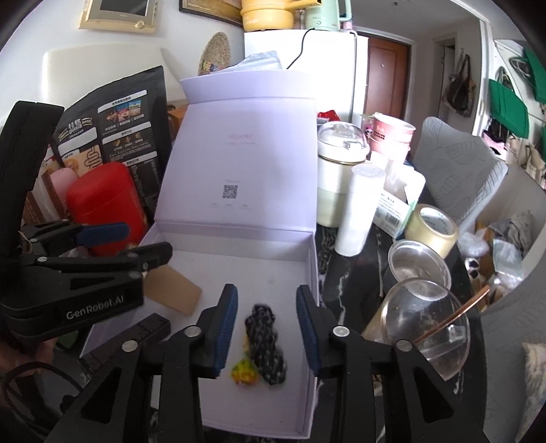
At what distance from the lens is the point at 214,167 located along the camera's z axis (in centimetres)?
28.6

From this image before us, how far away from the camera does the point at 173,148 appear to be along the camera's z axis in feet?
0.996

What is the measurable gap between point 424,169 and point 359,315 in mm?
610

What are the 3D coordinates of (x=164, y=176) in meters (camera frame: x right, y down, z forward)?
(-0.163, -0.070, 0.291)

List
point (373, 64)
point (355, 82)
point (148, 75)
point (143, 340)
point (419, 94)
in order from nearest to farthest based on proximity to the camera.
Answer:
point (143, 340), point (148, 75), point (355, 82), point (419, 94), point (373, 64)

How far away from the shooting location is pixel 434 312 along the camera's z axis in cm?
13.1

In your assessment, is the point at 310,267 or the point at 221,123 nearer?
the point at 310,267

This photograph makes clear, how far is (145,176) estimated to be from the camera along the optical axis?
29.1cm

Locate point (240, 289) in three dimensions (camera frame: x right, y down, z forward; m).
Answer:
(-0.040, 0.085, 0.256)

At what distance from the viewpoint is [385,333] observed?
0.108 metres

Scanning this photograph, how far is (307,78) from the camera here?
0.908 ft

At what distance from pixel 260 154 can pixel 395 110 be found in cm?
375.5

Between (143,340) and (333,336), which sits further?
(143,340)

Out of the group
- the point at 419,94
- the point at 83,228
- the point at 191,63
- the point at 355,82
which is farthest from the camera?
the point at 419,94

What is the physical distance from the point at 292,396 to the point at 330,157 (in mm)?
292

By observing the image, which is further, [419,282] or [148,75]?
[148,75]

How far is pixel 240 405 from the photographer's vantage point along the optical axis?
14.7cm

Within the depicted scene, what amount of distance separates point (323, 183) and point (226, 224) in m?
0.146

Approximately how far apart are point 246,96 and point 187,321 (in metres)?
0.347

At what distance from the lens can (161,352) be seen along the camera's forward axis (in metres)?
0.065

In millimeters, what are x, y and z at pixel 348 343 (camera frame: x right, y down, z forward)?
(29, 46, 69)

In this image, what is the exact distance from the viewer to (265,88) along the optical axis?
0.303 metres

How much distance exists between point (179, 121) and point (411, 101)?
351.2 centimetres
